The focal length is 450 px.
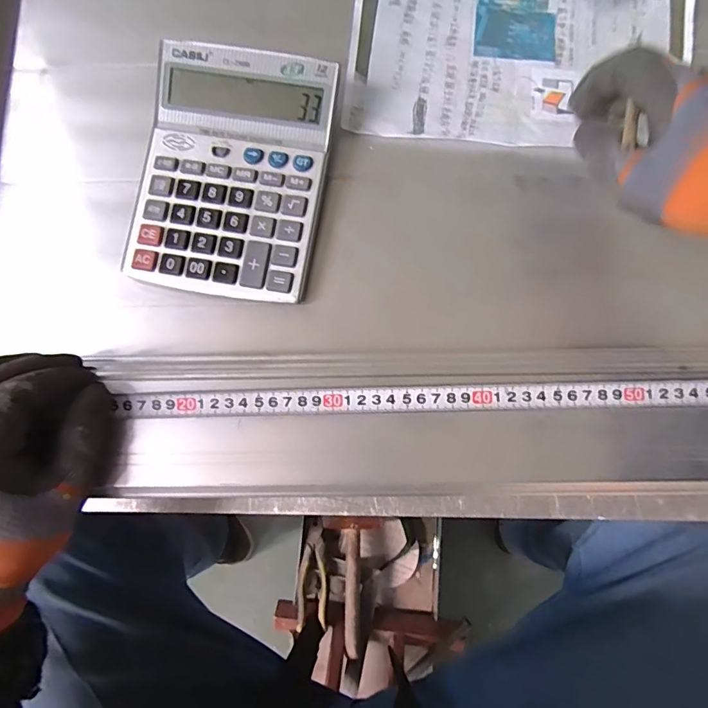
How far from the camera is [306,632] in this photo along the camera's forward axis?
1.769ft

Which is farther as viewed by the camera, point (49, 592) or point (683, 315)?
point (49, 592)

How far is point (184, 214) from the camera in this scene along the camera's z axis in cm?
35.7

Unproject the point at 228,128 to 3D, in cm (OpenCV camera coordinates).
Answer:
(-10.2, -18.4, 36.7)

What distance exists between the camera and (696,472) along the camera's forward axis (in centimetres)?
30.1

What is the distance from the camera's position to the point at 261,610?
33.17 inches

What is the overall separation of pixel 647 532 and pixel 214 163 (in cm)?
52.2

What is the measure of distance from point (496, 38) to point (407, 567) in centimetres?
74.8

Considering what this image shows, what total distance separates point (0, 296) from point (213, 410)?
0.25m

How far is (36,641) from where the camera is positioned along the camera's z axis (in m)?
0.30

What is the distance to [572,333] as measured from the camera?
13.97 inches

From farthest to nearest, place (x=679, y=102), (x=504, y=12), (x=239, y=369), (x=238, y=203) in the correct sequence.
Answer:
(x=504, y=12) > (x=238, y=203) > (x=239, y=369) > (x=679, y=102)

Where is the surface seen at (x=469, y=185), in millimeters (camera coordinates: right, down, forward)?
(97, -140, 376)

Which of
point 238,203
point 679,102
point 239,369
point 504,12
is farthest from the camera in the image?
point 504,12

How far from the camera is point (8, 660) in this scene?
267 mm

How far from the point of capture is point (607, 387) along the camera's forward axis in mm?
300

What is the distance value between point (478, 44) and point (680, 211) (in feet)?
0.84

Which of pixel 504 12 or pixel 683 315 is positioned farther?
pixel 504 12

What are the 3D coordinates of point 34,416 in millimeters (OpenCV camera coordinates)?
(-195, 38, 276)

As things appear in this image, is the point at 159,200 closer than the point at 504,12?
Yes

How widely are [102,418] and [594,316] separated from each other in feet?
1.20

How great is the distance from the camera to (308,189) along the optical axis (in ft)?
1.18

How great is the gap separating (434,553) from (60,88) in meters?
0.81
